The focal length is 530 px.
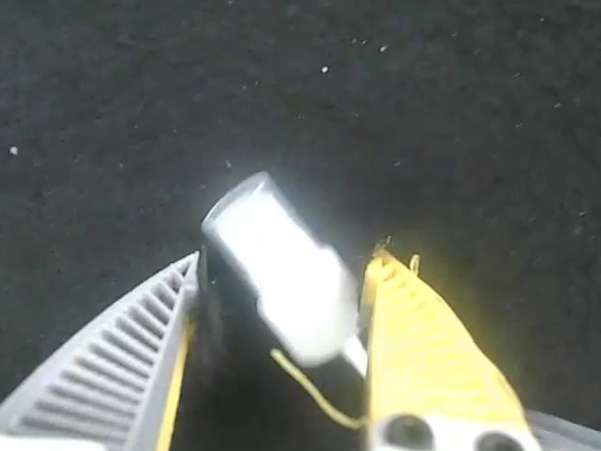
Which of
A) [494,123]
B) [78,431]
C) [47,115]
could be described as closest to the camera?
[78,431]

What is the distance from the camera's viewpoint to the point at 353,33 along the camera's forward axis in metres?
0.135

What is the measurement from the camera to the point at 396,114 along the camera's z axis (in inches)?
5.58

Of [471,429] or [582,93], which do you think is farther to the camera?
[582,93]

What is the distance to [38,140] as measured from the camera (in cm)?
12.2

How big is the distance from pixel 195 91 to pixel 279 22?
2.7cm

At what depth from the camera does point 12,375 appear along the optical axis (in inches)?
5.19

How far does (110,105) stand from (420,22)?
0.081 m

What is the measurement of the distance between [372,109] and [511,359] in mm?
84

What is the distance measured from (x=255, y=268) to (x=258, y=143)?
0.034 meters

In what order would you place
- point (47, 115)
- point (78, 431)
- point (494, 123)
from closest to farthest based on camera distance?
point (78, 431), point (47, 115), point (494, 123)

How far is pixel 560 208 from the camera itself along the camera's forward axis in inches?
6.20

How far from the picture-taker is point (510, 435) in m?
0.081

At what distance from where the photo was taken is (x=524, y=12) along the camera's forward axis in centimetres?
14.7

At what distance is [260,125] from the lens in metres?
0.134

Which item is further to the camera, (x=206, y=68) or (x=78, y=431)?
(x=206, y=68)

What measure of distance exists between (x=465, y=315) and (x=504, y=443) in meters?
0.078

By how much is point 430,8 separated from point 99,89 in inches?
3.40

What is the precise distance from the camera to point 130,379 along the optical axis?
0.093 metres

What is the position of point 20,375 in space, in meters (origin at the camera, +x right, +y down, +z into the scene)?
(-0.070, 0.038, 0.132)

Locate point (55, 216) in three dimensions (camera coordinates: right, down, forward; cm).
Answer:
(-5.9, -0.2, 12.6)

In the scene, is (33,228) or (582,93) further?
(582,93)

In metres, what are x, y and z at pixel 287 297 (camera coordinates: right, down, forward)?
(-0.003, 0.016, 0.120)
